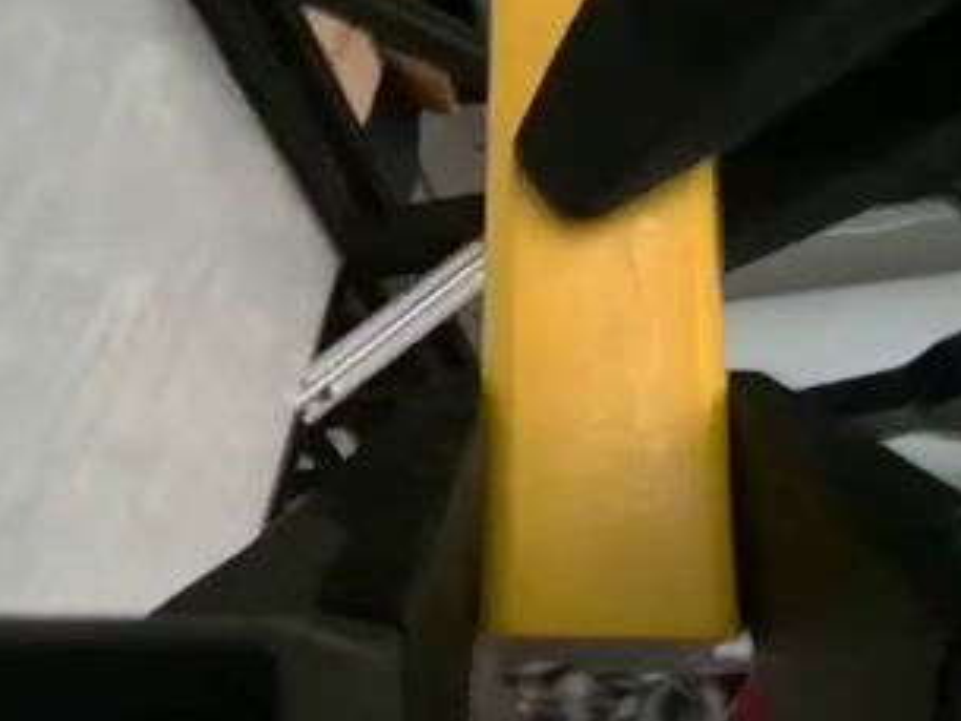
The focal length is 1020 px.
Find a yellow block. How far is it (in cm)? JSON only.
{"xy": [609, 470], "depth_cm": 10.0}
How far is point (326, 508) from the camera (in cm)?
7.3
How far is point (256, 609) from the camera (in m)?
0.060
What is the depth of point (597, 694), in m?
2.219
